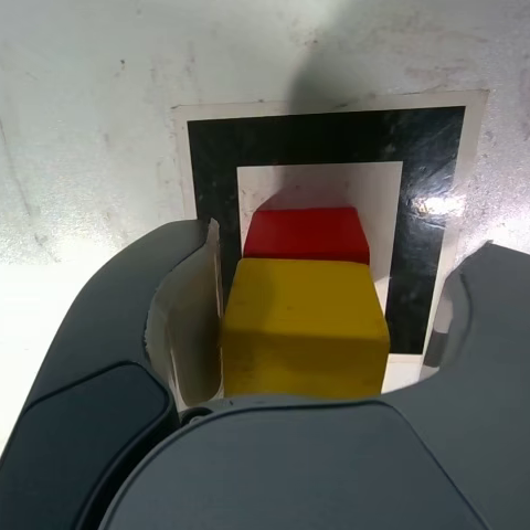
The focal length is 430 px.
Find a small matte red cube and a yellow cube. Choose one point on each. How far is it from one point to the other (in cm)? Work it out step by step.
Small matte red cube: pixel (328, 234), depth ≈ 14.8 cm
Yellow cube: pixel (303, 330), depth ≈ 10.6 cm
Gap in the image plane ≈ 3.2 cm
Depth gap = 14.8 − 10.6 = 4.2 cm
Straight-line distance = √(gap in the image plane² + depth gap²) = √(3.2² + 4.2²) = 5.3 cm
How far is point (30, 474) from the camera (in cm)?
6.0
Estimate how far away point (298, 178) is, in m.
0.167
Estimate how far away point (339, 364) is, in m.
0.107
